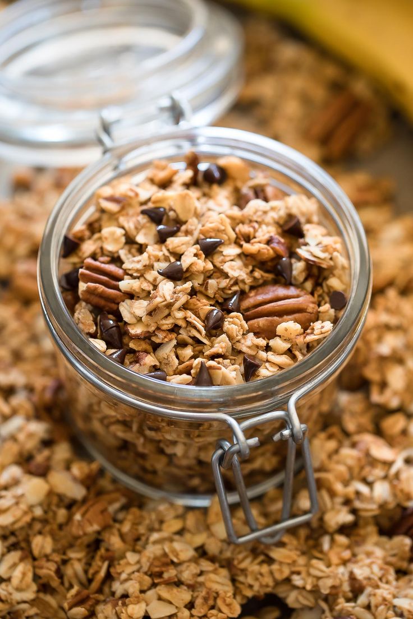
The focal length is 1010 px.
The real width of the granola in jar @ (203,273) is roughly 8.7 cm.
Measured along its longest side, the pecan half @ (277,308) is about 2.3 cm.
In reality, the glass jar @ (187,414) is 8.9 cm wide.
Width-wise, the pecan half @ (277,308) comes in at 1.6 cm.
